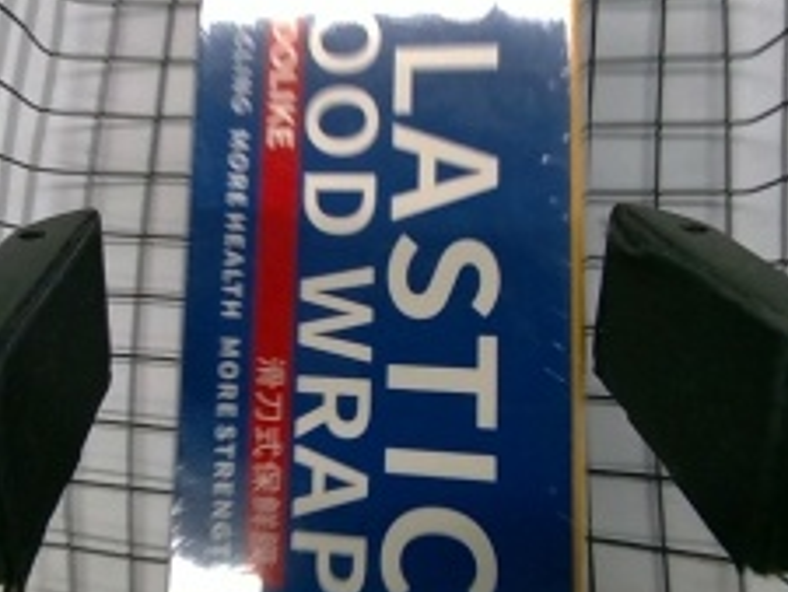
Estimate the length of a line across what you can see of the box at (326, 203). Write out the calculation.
Real size ≈ 4.9 cm
Edges: (194, 203), (569, 203)
Size in pixels = 569 - 194 = 375 px
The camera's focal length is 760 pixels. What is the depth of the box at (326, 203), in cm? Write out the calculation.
Distance = focal length · real size / size in pixels = 760 · 4.9 / 375 = 9.9 cm
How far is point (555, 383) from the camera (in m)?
0.093
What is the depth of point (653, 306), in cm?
8.5
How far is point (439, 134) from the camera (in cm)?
9.9
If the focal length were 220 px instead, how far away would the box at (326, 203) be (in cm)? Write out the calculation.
Distance = focal length · real size / size in pixels = 220 · 4.9 / 375 = 2.9 cm
